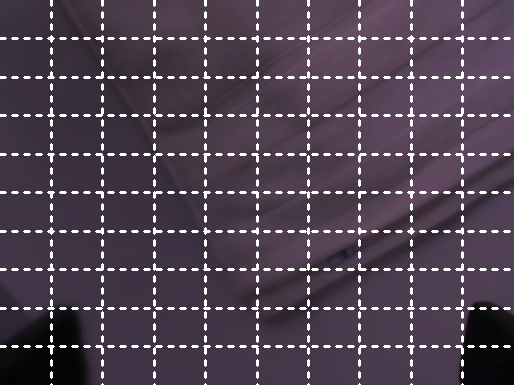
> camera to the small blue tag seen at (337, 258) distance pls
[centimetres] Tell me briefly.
25.9 cm.
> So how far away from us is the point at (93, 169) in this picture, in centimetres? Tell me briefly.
Estimated at 28.2 cm.
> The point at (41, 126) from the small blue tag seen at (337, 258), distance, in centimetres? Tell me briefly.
Estimated: 18.6 cm.
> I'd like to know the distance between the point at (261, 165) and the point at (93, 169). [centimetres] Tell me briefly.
Looks like 9.9 cm.
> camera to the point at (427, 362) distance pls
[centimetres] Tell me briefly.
Approximately 25.6 cm.
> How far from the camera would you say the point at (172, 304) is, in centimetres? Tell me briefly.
Somewhere near 27.7 cm.
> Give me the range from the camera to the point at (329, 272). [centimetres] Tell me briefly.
The depth is 26.0 cm.
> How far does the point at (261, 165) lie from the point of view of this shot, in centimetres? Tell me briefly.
Depth: 26.4 cm.
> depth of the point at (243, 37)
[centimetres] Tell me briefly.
Maybe 26.4 cm.
